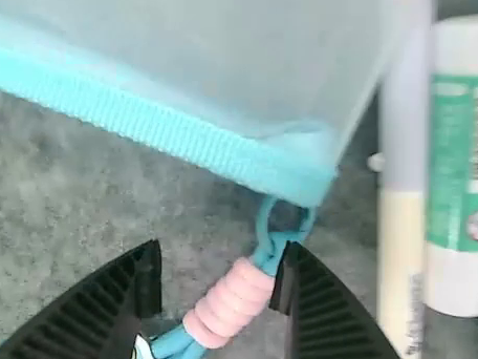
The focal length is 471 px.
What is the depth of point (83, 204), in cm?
14.3
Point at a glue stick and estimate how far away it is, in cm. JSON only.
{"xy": [468, 159], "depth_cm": 12.1}
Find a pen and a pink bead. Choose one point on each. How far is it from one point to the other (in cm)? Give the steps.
Pen: pixel (399, 244), depth ≈ 13.4 cm
Pink bead: pixel (227, 305), depth ≈ 14.6 cm
Offset across the image ≈ 5.2 cm
Depth offset = 14.6 - 13.4 = 1.2 cm
Straight-line distance = √(offset across the image² + depth offset²) = √(5.2² + 1.2²) = 5.3 cm
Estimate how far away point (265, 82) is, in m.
0.13
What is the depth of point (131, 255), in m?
0.12
